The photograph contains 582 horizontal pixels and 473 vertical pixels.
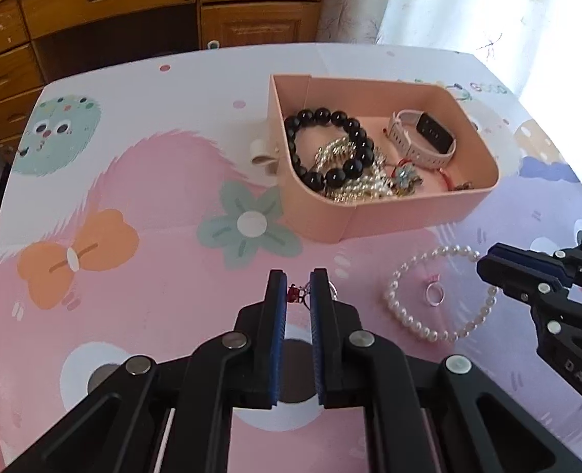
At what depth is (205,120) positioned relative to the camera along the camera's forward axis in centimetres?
26.4

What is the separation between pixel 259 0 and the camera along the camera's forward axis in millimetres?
644

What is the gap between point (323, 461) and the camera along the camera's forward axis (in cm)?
15.3

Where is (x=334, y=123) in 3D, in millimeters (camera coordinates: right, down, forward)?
(38, -98, 261)

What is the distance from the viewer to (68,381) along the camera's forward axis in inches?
6.03

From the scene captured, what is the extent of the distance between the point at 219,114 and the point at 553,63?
447 mm

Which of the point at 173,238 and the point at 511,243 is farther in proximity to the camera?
the point at 511,243

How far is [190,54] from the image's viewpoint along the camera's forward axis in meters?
0.313

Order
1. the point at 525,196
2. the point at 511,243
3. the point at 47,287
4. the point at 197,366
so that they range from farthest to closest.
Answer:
1. the point at 525,196
2. the point at 511,243
3. the point at 47,287
4. the point at 197,366

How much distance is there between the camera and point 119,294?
18.7 centimetres

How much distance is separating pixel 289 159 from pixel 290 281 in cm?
7.8

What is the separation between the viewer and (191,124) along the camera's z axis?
0.260m

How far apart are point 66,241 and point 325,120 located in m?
0.239

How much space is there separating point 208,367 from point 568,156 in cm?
48.6

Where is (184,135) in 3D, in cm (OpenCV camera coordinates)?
(-9.4, -8.6, 25.4)

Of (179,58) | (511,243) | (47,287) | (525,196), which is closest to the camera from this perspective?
(47,287)

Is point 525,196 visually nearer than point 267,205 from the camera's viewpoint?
No

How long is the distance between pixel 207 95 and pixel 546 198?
38.6 cm

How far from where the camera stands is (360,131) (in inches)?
9.39

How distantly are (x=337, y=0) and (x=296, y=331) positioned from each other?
2.586 feet

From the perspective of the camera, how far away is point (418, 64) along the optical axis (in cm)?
35.6

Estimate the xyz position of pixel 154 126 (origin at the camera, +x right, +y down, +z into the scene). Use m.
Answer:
(-0.125, -0.096, 0.255)

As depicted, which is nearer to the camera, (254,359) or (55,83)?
(254,359)
